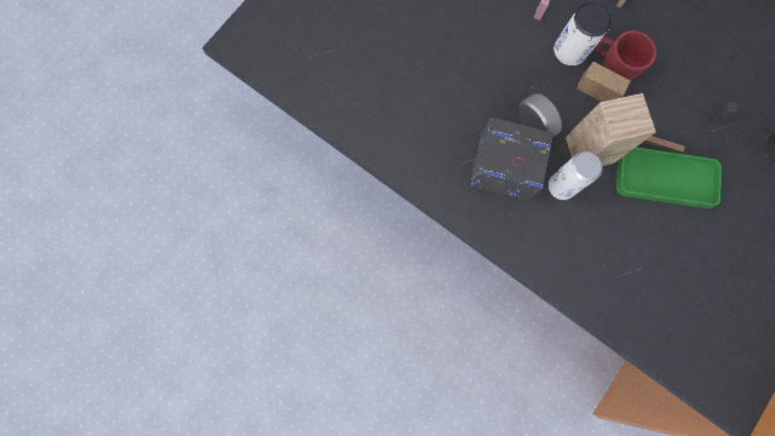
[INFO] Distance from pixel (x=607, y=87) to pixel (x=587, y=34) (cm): 11.2
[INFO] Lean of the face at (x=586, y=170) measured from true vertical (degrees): 89
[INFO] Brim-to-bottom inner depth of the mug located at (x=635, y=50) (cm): 6.7
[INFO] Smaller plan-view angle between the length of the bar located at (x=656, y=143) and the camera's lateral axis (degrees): 17
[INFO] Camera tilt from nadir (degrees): 13
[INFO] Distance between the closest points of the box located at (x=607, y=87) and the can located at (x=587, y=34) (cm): 2.0
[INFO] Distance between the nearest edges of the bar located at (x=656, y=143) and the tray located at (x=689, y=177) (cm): 0.9
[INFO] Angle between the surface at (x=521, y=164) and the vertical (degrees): 90
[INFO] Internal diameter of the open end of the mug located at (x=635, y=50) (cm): 6.9
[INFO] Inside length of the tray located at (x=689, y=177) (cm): 18.1
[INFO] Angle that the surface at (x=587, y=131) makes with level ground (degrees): 90
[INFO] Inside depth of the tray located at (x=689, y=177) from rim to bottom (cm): 1.8
